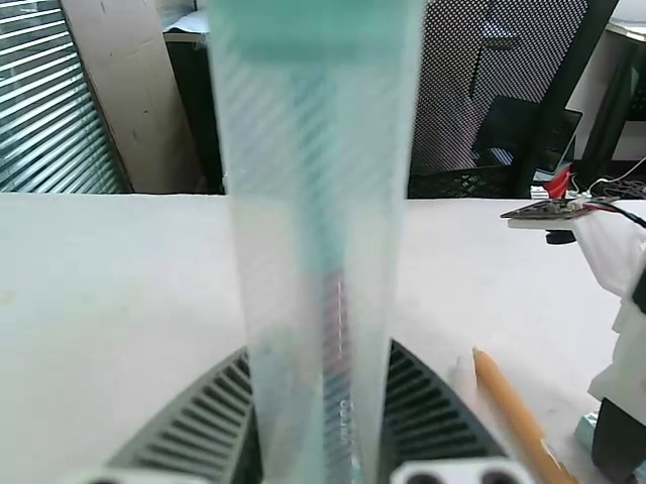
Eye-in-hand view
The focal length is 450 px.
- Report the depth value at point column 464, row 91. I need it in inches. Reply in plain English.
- It's roughly 22.4 inches from the lens.
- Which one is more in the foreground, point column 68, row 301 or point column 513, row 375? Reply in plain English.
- The closer one is point column 513, row 375.
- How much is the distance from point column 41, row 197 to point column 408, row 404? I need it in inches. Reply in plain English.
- 17.1 inches
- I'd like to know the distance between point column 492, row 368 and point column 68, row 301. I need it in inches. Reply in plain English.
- 11.4 inches or so.
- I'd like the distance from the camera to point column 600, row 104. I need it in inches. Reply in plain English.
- Maybe 72.7 inches.
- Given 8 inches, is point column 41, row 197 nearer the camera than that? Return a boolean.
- false
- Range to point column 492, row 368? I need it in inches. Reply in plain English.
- That's 10.8 inches.
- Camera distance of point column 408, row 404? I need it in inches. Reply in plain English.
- Somewhere near 5.9 inches.
